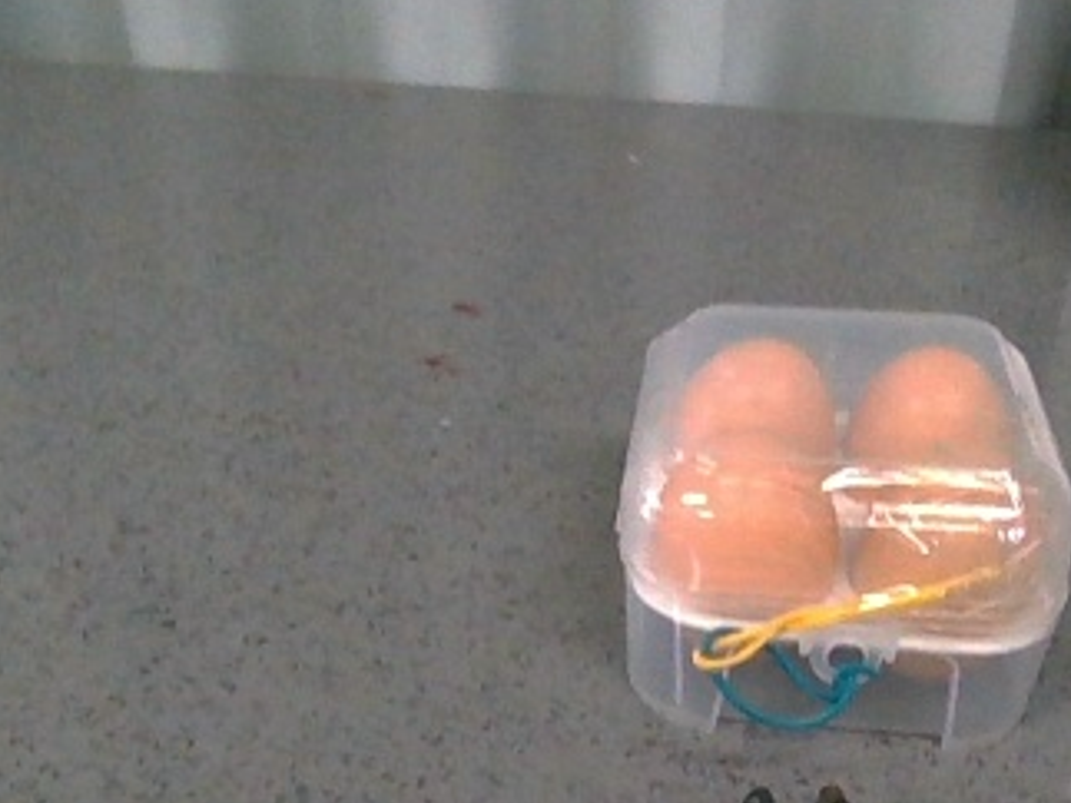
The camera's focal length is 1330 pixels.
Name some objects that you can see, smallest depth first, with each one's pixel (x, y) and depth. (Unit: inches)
1. brown egg: [737, 525]; 11.1 in
2. brown egg: [936, 406]; 12.7 in
3. brown egg: [774, 389]; 12.8 in

